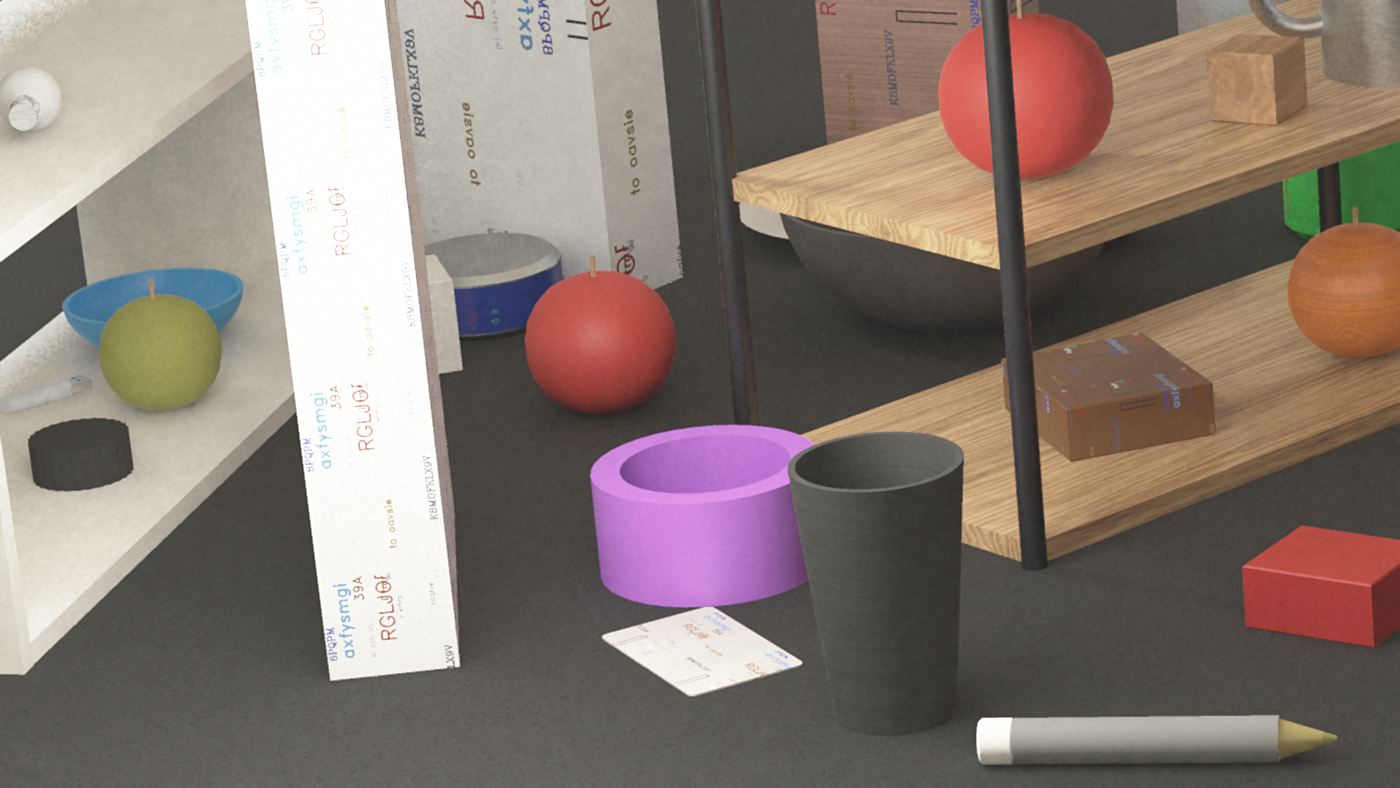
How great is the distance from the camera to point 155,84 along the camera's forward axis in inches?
88.72

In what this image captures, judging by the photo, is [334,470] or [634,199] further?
[634,199]

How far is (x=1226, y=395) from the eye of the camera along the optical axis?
222.5 cm

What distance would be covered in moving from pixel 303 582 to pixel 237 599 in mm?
32

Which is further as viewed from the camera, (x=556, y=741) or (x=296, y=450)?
(x=296, y=450)

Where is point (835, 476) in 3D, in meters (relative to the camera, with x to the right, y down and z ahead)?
(0.055, 0.034, 1.917)

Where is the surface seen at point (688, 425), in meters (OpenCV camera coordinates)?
(-0.006, 0.015, 2.286)

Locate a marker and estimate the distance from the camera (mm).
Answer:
(1143, 740), 1839 mm

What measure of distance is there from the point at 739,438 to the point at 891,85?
56.0 centimetres

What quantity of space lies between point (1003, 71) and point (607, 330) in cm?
35.2

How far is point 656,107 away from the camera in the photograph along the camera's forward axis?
2.48 metres

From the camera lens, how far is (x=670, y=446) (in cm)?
212.0

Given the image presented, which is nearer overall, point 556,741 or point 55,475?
point 556,741

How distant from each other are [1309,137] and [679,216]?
1.854ft

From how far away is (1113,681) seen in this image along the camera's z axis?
6.338ft

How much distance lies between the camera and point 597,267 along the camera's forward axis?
2.48 metres

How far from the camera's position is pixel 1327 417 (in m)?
2.18

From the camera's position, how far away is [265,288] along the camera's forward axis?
252.9 cm
